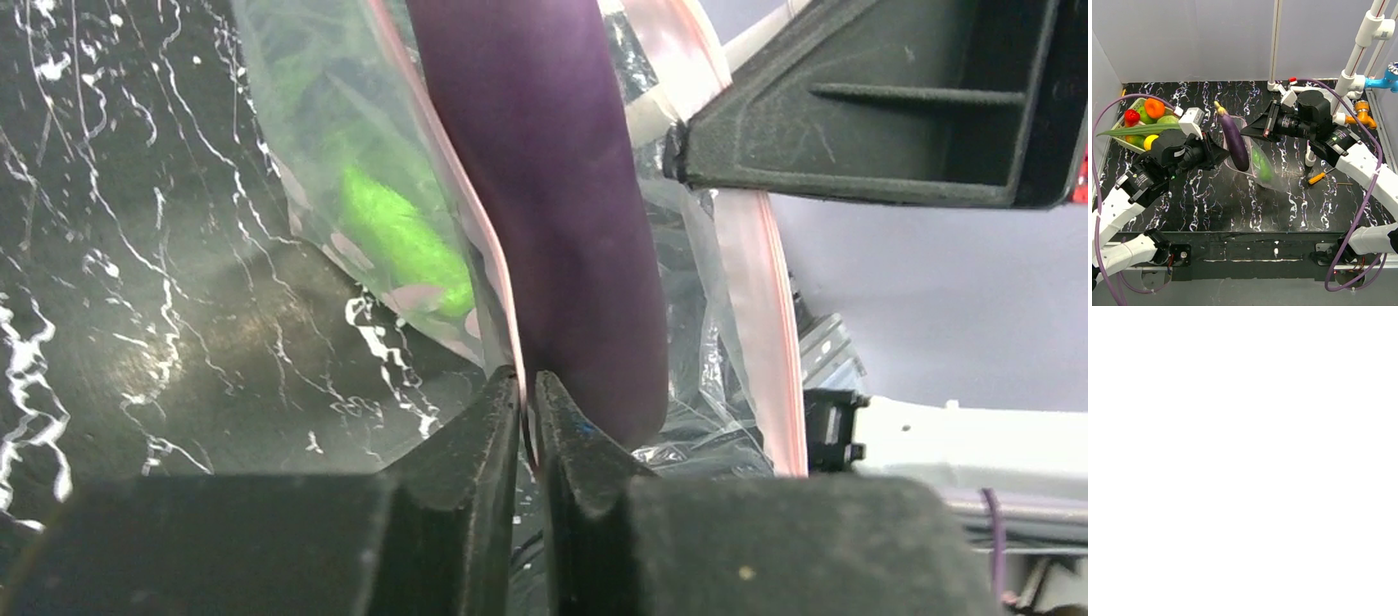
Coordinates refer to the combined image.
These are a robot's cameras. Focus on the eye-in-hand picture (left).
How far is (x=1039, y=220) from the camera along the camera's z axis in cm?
55.3

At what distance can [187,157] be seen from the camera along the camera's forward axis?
372 mm

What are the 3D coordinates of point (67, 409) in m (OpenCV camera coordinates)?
(-0.265, 0.055, 0.312)

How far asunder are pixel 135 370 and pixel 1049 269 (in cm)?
81.0

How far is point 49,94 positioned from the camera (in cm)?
33.8

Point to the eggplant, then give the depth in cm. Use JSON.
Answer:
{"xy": [566, 193], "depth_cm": 13.4}

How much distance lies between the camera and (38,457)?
0.986ft

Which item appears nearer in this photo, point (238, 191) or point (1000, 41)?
point (1000, 41)

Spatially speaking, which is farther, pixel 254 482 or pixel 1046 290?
pixel 1046 290

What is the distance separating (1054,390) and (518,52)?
0.762 meters

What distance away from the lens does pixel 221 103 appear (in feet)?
1.286

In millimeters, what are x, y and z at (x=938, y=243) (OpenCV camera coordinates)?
(465, -79, 629)

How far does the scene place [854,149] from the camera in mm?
134

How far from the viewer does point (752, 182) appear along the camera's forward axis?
0.130 m

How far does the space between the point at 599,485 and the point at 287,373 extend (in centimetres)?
35.3

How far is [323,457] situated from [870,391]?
720 mm

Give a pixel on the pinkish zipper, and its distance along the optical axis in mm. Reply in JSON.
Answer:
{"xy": [505, 284], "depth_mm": 147}

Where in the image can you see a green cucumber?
[387, 225]

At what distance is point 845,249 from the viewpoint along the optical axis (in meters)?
0.710
